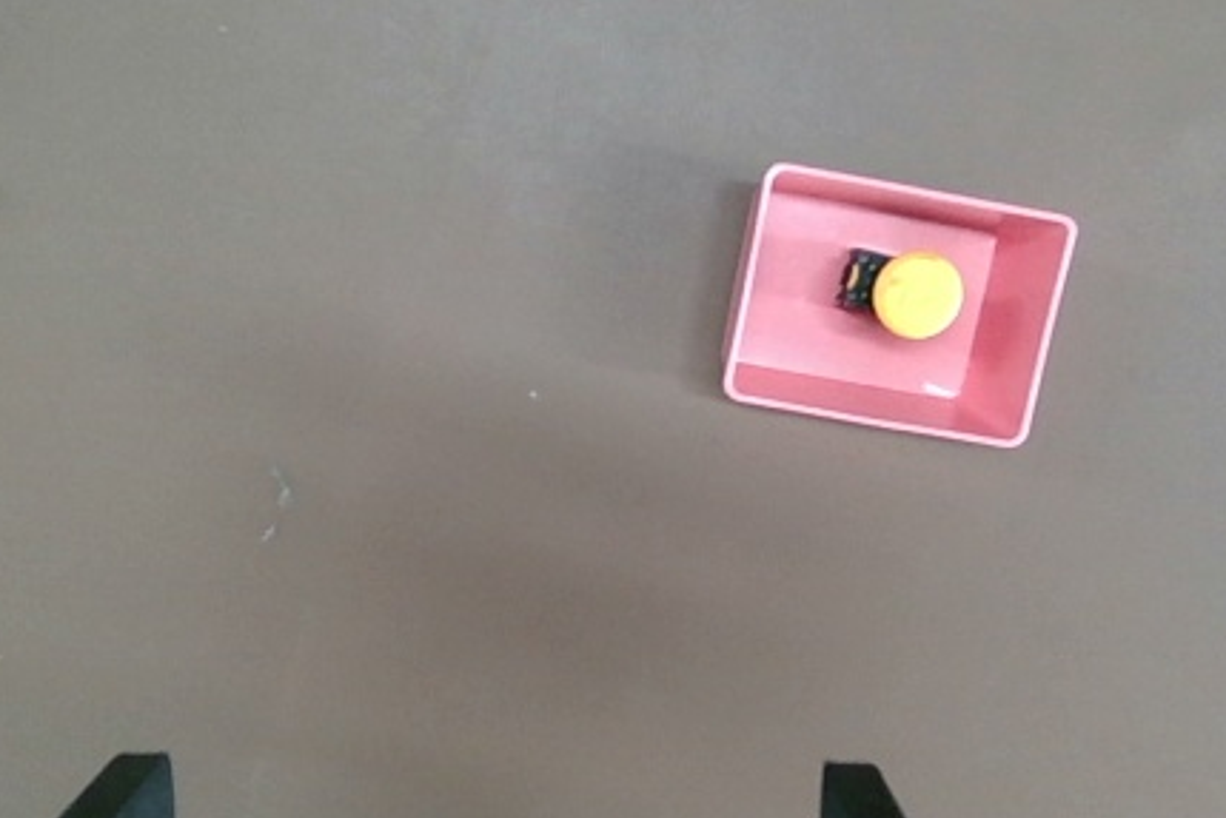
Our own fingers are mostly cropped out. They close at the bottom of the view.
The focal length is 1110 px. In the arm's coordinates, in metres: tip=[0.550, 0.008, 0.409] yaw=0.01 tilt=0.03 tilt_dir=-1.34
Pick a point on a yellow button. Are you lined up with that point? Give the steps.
Yellow button: at (919, 292)
Spot straight below the gripper: (546, 390)
Error right in the picture ≈ 0.167 m
Error up in the picture ≈ 0.053 m
Picture right, in the arm's axes = (cos(yaw), sin(yaw)) = (cos(0.01), sin(0.01)) = (1.000, 0.010)
Picture up, in the arm's axes = (-sin(yaw), cos(yaw)) = (-0.010, 1.000)
Move = error right · picture right + error up · picture up = 0.167 · (1.000, 0.010) + 0.053 · (-0.010, 1.000) = (0.166, 0.055) m
Target = tip + move = (0.550, 0.008) + (0.166, 0.055) = (0.716, 0.063) m
Distance to move = √(0.166² + 0.055²) = 0.175 m
Lined up (within 0.02 m)? 0.175 ≥ 0.02, so no
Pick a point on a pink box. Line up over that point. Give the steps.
Pink box: at (816, 357)
Spot straight below the gripper: (546, 390)
Error right in the picture ≈ 0.140 m
Error up in the picture ≈ 0.016 m
Picture right, in the arm's axes = (cos(yaw), sin(yaw)) = (cos(0.01), sin(0.01)) = (1.000, 0.010)
Picture up, in the arm's axes = (-sin(yaw), cos(yaw)) = (-0.010, 1.000)
Move = error right · picture right + error up · picture up = 0.140 · (1.000, 0.010) + 0.016 · (-0.010, 1.000) = (0.140, 0.017) m
Target = tip + move = (0.550, 0.008) + (0.140, 0.017) = (0.690, 0.025) m
Distance to move = √(0.140² + 0.017²) = 0.141 m
Lined up before the move (within 0.02 m)? 0.141 ≥ 0.02, so no
